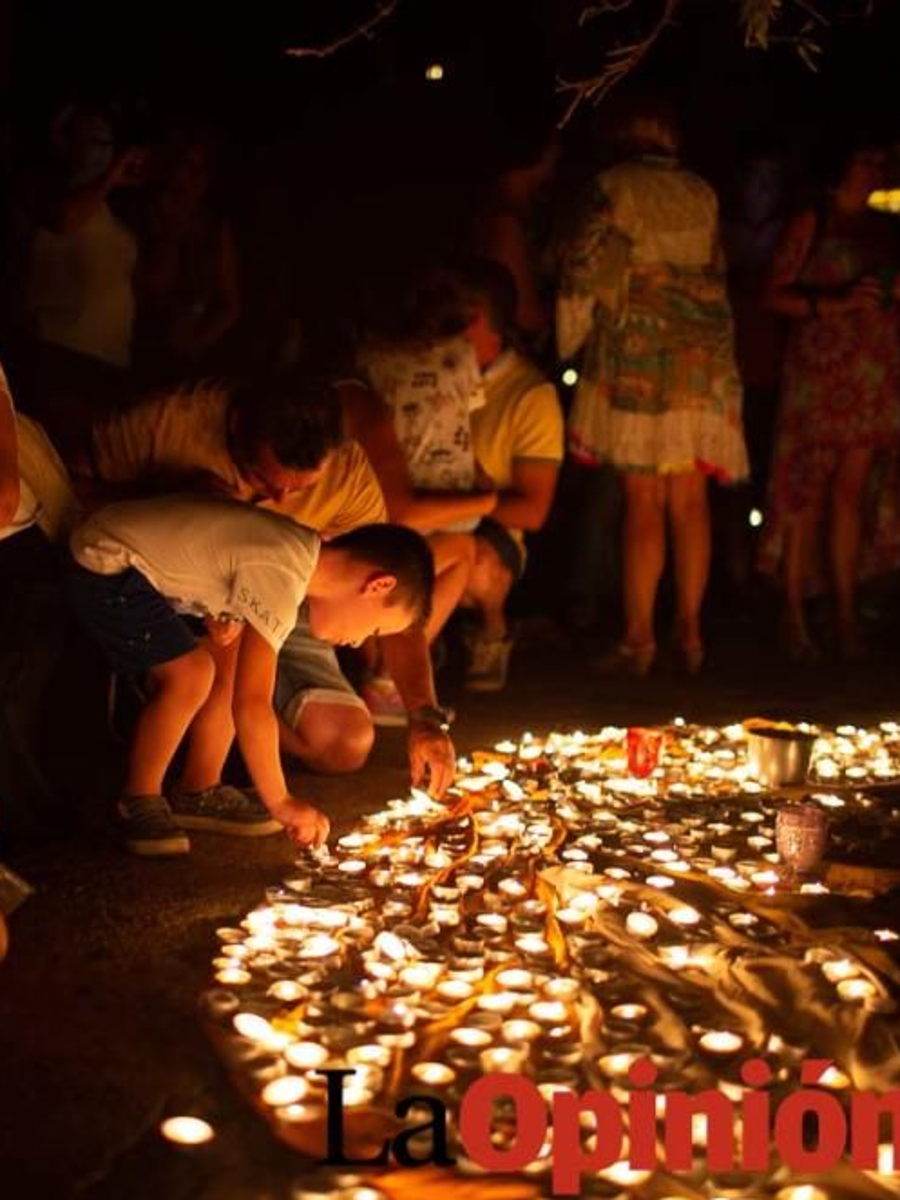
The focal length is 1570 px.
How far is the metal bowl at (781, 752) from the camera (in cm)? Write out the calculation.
Endpoints: (746, 741), (815, 741)
True span ≈ 18.3 cm
Span in the image = 815 - 746 = 69 px
Depth = focal length · true span / span in the image = 1570 · 18.3 / 69 = 416.4 cm
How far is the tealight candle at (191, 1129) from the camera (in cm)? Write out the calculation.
Endpoints: (160, 1131), (214, 1131)
True span ≈ 7.9 cm
Span in the image = 214 - 160 = 54 px
Depth = focal length · true span / span in the image = 1570 · 7.9 / 54 = 229.7 cm
